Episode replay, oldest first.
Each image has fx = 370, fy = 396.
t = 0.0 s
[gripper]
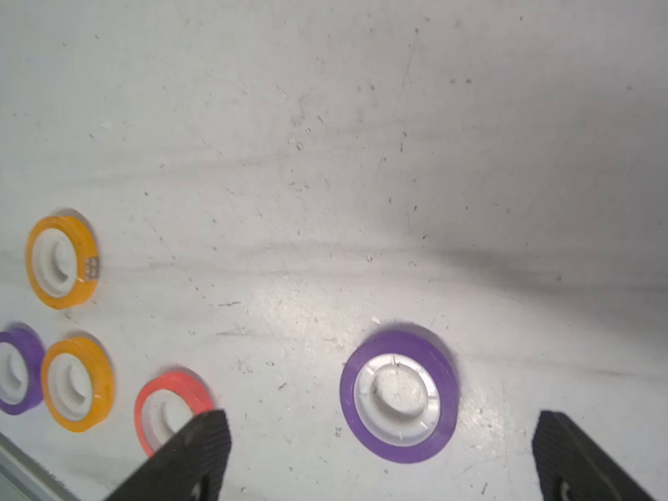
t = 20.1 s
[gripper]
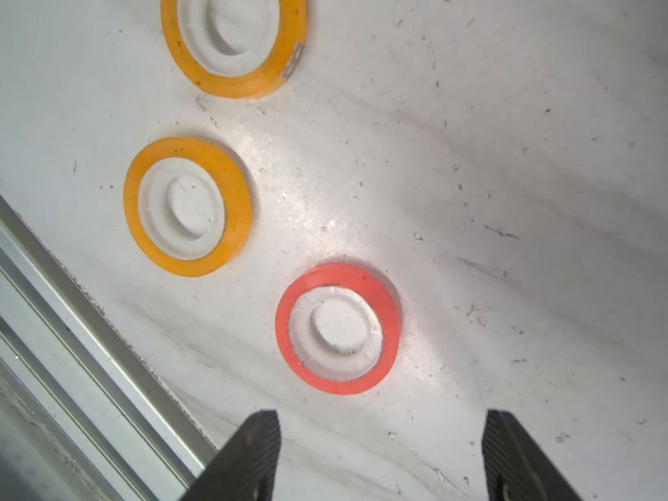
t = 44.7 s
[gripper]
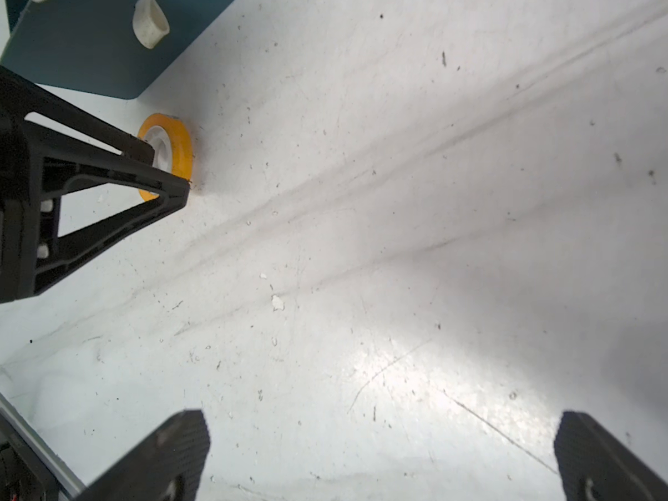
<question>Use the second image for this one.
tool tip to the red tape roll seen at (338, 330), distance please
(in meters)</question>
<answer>0.067 m</answer>
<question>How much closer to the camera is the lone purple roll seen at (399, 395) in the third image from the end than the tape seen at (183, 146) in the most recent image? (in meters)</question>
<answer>0.041 m</answer>
